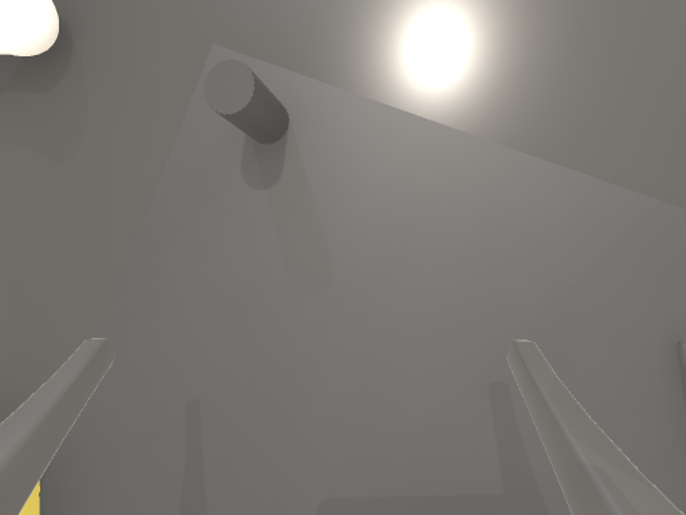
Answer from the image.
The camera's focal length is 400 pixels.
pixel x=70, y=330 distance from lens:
17.0 cm
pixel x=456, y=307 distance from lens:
13.7 cm
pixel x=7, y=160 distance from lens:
17.8 cm
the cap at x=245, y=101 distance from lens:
12.1 cm
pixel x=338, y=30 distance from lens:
14.8 cm
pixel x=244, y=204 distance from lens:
15.4 cm
